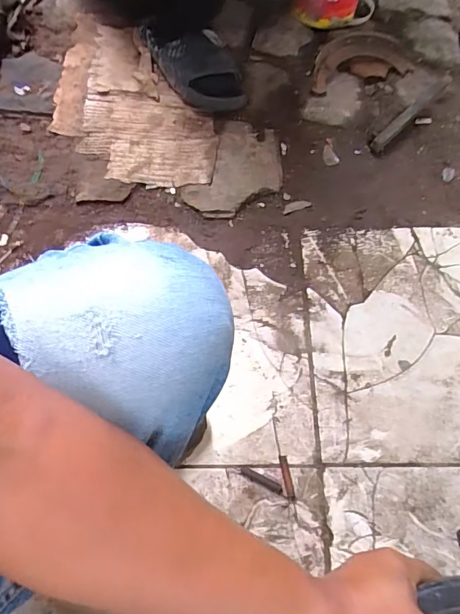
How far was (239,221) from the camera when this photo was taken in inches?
31.10

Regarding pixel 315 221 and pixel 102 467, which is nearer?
pixel 102 467

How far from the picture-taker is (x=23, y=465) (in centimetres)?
19.7

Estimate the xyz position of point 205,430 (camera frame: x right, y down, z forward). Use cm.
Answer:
(-3.4, 17.2, 63.1)

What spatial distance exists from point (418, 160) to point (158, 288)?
0.768 meters

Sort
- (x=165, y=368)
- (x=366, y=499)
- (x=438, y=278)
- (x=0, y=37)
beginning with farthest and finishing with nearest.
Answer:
(x=0, y=37), (x=438, y=278), (x=366, y=499), (x=165, y=368)

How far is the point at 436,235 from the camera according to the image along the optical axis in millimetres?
780

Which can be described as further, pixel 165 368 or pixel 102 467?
pixel 165 368

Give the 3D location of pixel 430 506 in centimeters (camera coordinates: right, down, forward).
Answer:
(26.8, 26.7, 61.0)

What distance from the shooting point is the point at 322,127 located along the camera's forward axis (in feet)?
2.875

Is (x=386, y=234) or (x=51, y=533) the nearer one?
(x=51, y=533)

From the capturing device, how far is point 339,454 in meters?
0.637

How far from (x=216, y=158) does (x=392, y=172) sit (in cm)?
32.5

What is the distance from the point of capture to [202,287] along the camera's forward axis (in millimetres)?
263

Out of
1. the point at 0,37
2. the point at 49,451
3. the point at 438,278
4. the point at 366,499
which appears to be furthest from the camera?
the point at 0,37

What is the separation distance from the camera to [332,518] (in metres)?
0.604

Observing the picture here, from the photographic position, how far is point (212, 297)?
10.50 inches

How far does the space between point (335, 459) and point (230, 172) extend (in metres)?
0.501

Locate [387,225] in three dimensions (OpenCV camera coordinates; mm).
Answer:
(274, -142, 794)

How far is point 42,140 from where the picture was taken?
32.11 inches

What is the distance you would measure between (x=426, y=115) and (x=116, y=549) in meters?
0.926

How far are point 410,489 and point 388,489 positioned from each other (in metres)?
0.031

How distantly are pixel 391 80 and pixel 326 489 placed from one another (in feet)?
2.554
